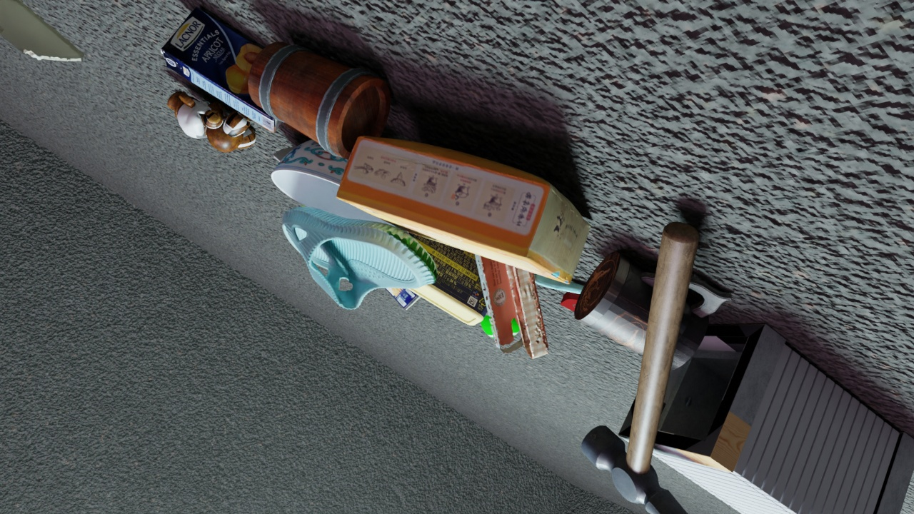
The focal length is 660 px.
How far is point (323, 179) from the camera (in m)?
0.684
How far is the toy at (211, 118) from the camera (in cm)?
89.7
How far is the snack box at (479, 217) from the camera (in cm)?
61.4
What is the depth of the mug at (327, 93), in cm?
62.8
